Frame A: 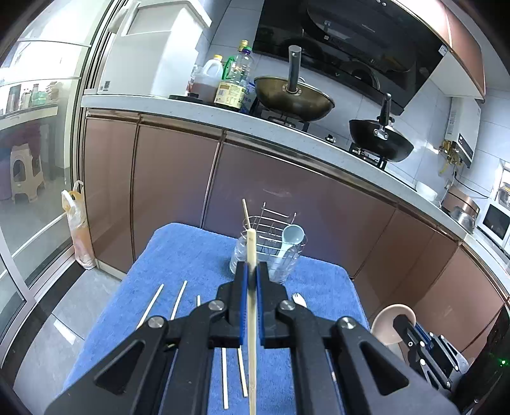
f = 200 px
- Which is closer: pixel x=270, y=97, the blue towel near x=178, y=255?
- the blue towel near x=178, y=255
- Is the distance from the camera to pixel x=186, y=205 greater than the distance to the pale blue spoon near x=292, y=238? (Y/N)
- Y
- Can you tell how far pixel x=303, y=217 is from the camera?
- 21.4 inches
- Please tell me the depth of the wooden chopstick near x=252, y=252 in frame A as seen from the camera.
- 4.8 inches
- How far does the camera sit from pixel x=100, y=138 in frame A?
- 18.3 inches
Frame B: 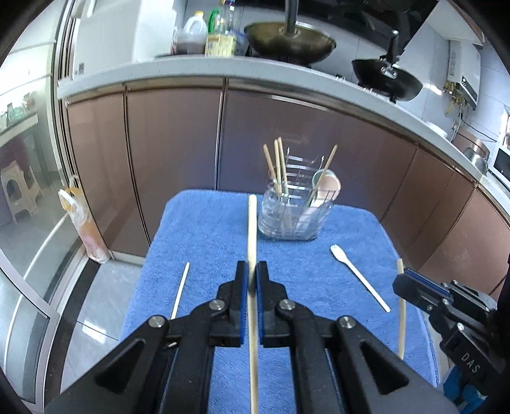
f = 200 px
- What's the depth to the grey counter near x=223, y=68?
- 12.7 inches
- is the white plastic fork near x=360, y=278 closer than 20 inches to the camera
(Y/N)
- Y
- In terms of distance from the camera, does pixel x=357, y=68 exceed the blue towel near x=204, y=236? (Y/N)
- Y
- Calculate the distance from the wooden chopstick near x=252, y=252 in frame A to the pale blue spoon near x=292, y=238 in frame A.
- 13.0 inches
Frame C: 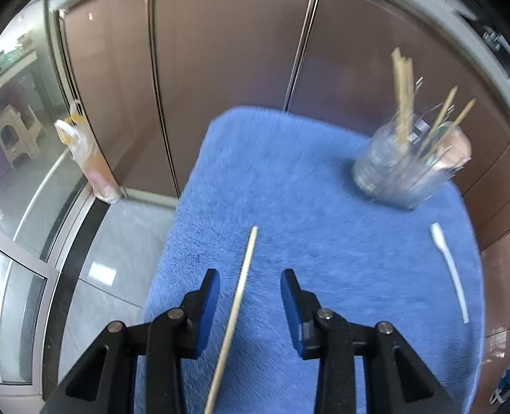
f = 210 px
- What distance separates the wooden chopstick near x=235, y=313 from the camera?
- 6.4 inches
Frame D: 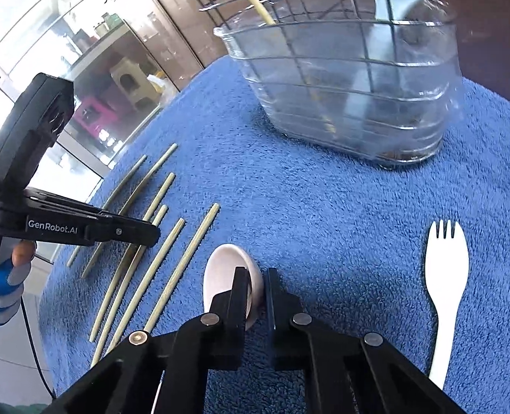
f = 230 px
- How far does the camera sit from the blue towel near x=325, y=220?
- 5.3 inches
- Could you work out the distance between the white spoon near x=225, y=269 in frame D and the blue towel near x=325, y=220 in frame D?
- 2.5 inches
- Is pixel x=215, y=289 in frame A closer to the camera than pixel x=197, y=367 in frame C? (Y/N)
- N
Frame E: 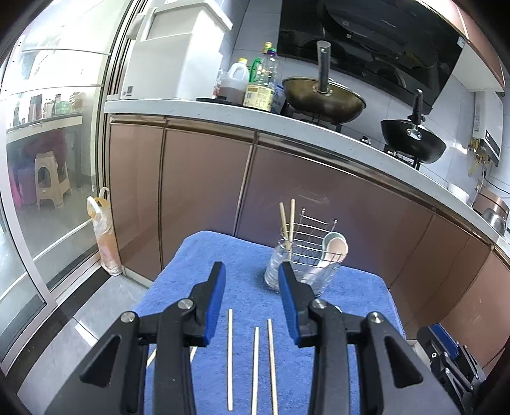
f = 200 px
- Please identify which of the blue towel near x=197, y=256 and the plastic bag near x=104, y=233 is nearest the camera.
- the blue towel
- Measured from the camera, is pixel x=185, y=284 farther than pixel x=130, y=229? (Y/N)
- N
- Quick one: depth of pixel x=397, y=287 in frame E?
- 20.6 inches
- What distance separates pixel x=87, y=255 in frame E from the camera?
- 30.3 inches
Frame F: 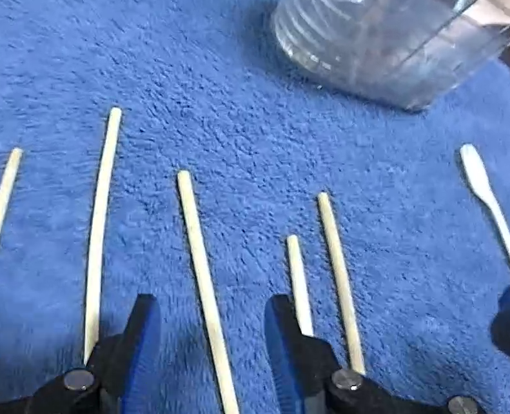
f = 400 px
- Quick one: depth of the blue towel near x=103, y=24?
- 7.8 inches
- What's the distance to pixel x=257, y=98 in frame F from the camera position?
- 8.7 inches
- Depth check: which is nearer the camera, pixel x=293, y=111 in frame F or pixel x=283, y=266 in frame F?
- pixel x=283, y=266 in frame F
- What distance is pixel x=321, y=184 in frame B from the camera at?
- 14.5 inches
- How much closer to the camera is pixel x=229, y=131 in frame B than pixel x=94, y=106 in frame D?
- 11.8 inches
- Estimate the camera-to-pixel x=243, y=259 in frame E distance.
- 18.8 inches
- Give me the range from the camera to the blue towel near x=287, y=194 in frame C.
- 9.6 inches
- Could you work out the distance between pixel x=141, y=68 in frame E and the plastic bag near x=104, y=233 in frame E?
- 26.6 inches
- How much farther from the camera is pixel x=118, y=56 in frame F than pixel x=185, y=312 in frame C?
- 4.7 inches
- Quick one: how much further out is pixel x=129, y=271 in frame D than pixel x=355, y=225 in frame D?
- 2.1 inches
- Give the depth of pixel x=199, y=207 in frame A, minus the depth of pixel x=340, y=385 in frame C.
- 20.2 inches
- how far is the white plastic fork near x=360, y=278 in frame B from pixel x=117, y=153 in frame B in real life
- 27.0 inches
